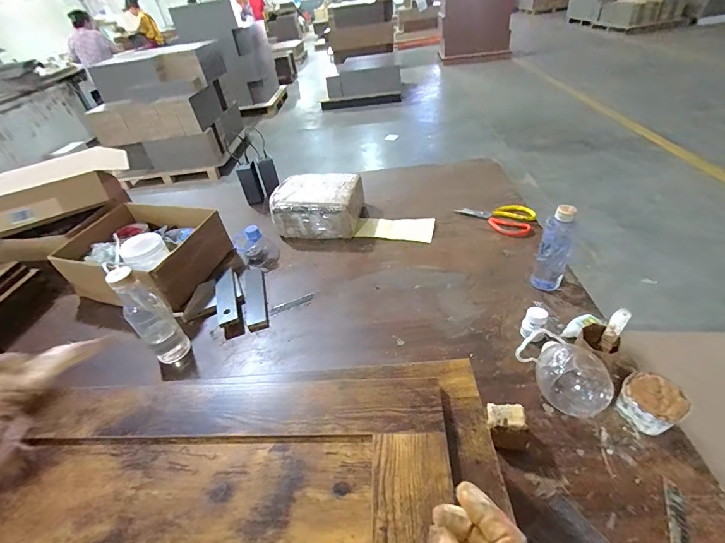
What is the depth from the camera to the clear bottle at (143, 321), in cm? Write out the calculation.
Opposite edges: (111, 270), (183, 358)
Real span across the view ≈ 20.5 cm
Apparent span = √((183 - 111)² + (358 - 270)²) = 114 px
Focal length ≈ 350 px
Depth = focal length × real span / apparent span = 350 × 20.5 / 114 = 62.9 cm
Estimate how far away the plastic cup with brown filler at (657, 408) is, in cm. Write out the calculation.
Opposite edges: (626, 377), (676, 424)
Real span across the view ≈ 9.9 cm
Apparent span = √((676 - 626)² + (424 - 377)²) = 69 px
Depth = focal length × real span / apparent span = 350 × 9.9 / 69 = 50.2 cm
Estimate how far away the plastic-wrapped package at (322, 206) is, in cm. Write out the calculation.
Opposite edges: (268, 206), (364, 206)
Real span across the view ≈ 26.8 cm
Apparent span = 364 - 268 = 96 px
Depth = focal length × real span / apparent span = 350 × 26.8 / 96 = 97.7 cm
